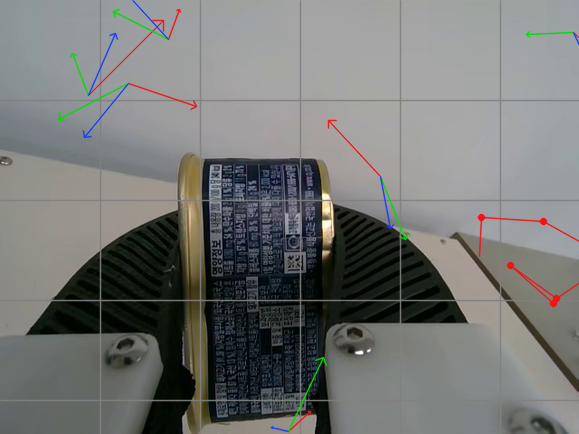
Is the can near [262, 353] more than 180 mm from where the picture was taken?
Nope
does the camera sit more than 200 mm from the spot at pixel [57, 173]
Yep
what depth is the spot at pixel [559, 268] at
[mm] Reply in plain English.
1097 mm.
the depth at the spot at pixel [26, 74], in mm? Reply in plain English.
Close to 386 mm.
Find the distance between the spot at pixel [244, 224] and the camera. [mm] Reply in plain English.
It's about 109 mm away.
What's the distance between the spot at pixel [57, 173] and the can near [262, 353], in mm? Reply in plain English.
It comes to 412 mm.
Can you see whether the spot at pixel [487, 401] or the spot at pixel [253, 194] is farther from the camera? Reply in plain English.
The more distant is the spot at pixel [253, 194].
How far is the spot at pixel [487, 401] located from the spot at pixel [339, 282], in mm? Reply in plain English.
About 43 mm apart.
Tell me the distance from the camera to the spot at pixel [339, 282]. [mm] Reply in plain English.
Depth: 94 mm.
